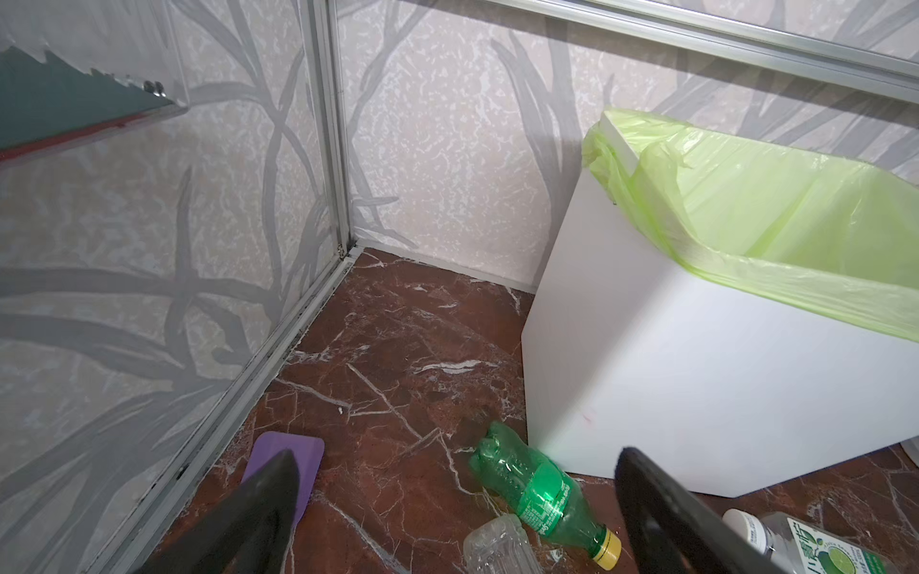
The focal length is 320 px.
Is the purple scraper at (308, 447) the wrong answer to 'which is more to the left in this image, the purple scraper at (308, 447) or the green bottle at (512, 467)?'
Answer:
no
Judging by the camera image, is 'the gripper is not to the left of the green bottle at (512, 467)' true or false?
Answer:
false
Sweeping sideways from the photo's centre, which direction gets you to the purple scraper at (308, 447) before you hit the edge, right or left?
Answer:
left
